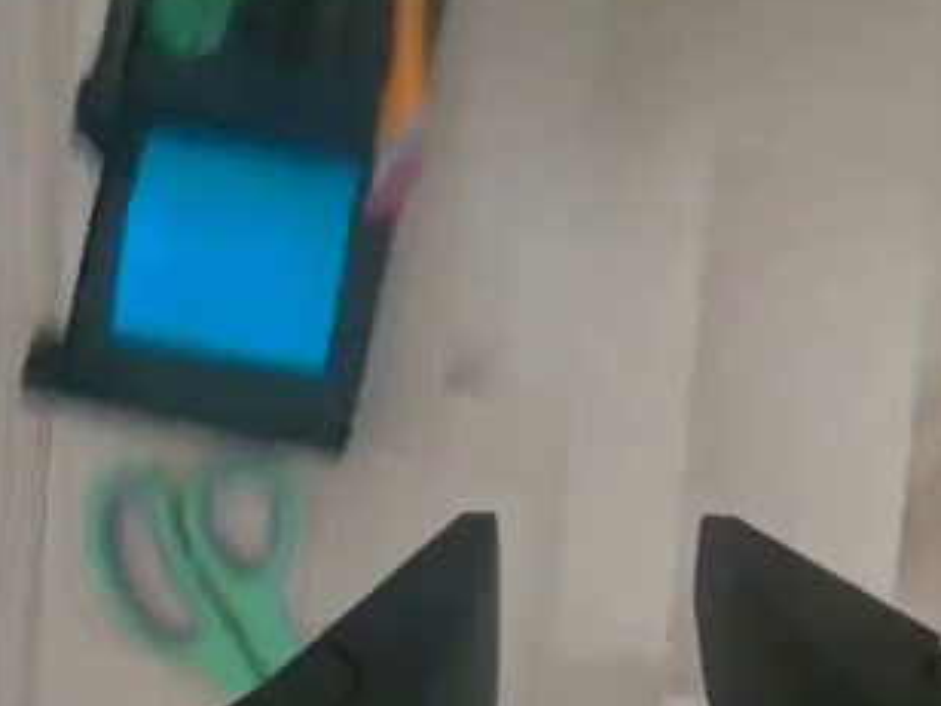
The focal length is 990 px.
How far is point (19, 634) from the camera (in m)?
0.36
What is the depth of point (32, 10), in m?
0.35
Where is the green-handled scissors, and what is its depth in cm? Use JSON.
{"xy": [236, 643], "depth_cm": 36.5}
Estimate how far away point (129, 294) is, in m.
0.34
